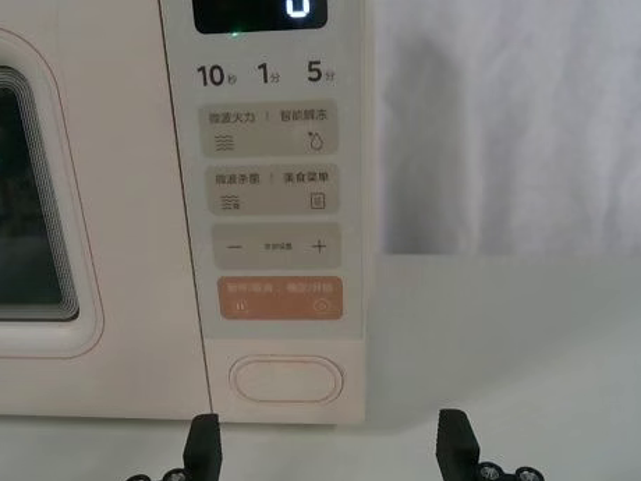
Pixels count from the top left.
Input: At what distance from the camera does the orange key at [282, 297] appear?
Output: About 25.8 cm.
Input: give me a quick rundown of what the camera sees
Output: A pale cream microwave with a control panel labelled in Chinese stands on a white surface, with part of its door window visible on the left. The panel has a dark display at the top, grey touch pads, an orange pad and an oval button at the bottom. Whitish fabric hangs in the background, and two black gripper fingers show at the bottom edge.
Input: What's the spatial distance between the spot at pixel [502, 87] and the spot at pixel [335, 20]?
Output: The distance is about 37.4 cm.
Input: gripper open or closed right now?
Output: Open, jaws apart
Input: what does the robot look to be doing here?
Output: It looks to be getting ready to operate the microwave, perhaps by pressing one of its buttons.
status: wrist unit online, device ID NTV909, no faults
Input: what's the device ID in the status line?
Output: The device ID is NTV909.
